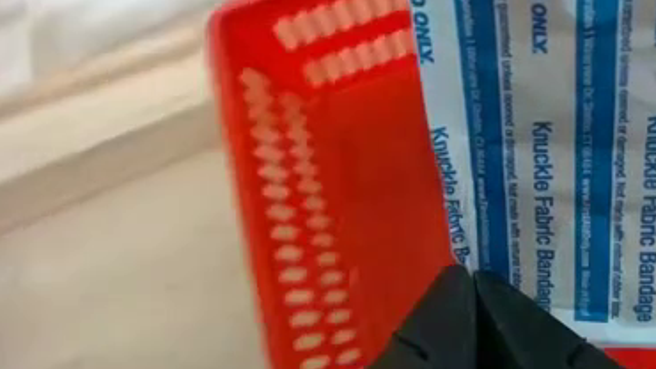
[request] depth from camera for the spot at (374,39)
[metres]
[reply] 0.217 metres or so.
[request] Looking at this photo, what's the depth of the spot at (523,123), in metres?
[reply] It's about 0.089 metres away.
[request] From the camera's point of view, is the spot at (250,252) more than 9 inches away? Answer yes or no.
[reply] no
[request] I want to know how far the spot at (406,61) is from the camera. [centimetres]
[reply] Somewhere near 22.7 centimetres.
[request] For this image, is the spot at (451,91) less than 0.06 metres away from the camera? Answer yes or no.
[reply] no
